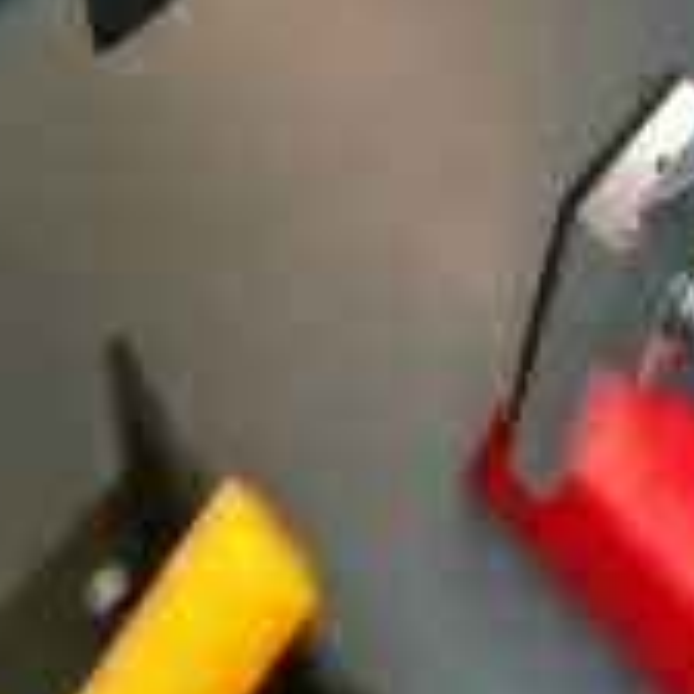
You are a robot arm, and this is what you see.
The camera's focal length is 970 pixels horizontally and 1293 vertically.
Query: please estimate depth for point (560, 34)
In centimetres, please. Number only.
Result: 42.9
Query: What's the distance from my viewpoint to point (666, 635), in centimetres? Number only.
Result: 31.1
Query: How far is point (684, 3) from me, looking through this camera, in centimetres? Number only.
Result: 44.3
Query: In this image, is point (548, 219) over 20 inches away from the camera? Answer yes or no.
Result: no
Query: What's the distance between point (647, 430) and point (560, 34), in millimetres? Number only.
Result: 171
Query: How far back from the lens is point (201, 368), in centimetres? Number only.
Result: 35.2
